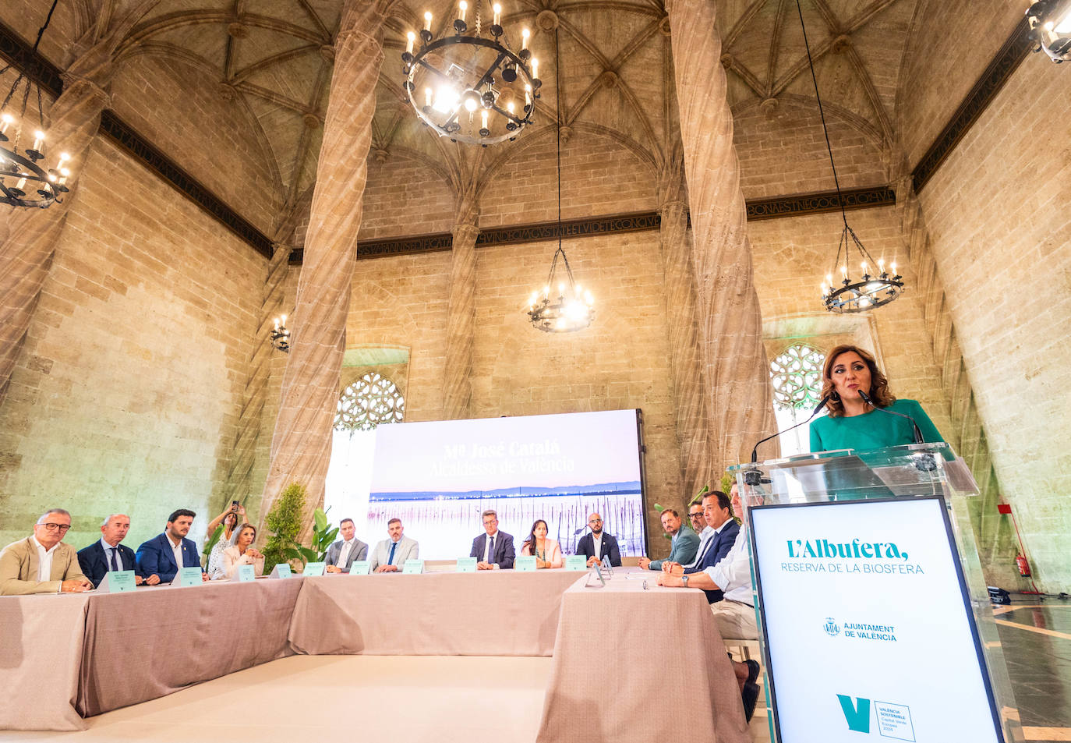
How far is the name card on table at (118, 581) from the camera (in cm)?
288.3
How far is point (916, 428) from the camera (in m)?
1.438
